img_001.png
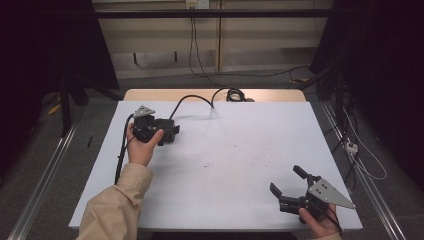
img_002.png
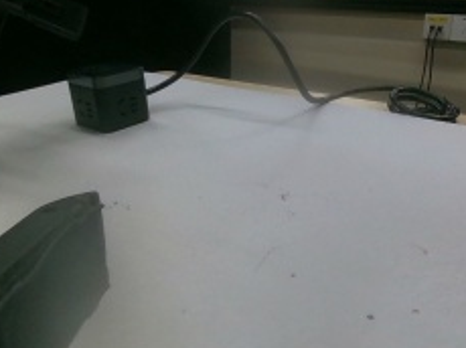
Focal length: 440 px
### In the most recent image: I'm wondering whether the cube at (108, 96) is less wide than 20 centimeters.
Yes

